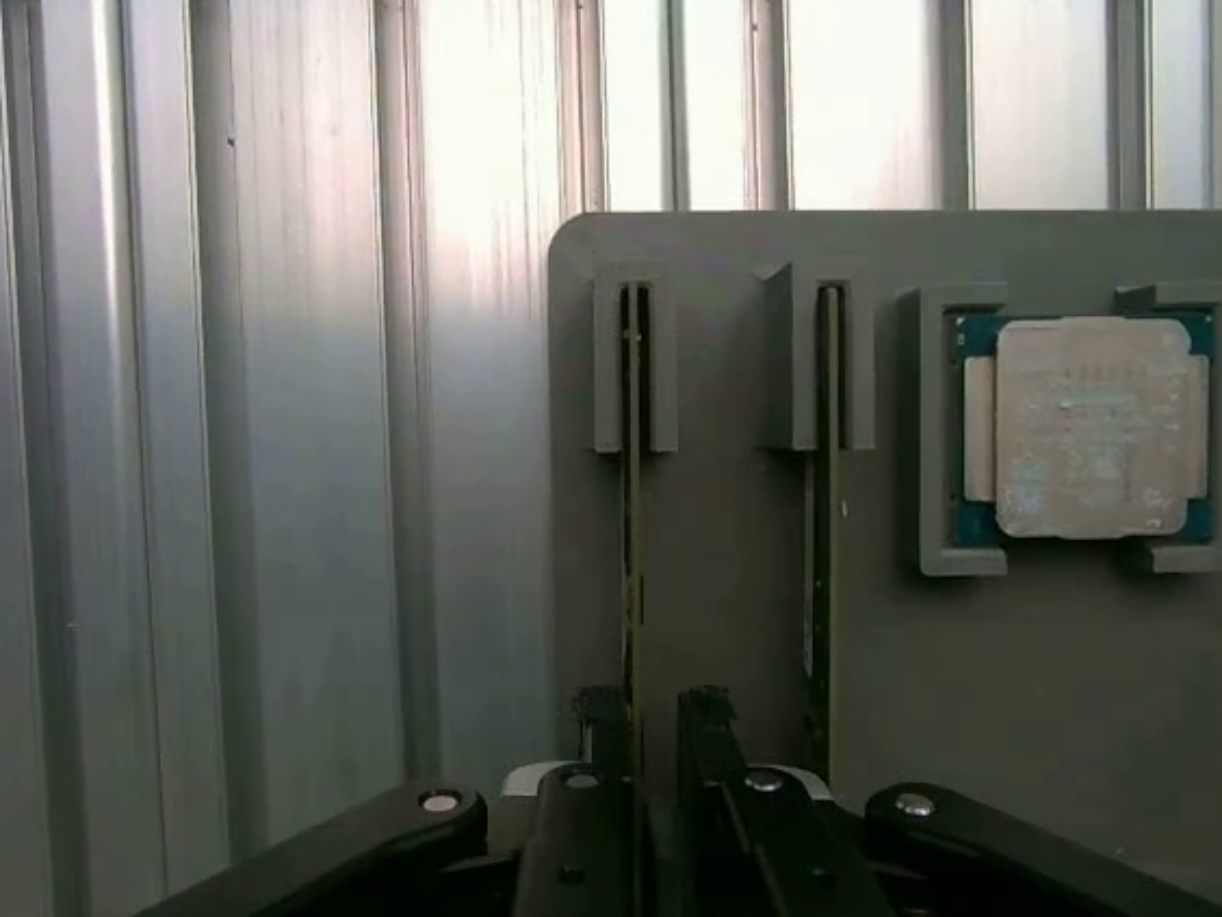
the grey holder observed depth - 180 mm
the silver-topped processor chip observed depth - 166 mm
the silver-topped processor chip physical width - 45 mm
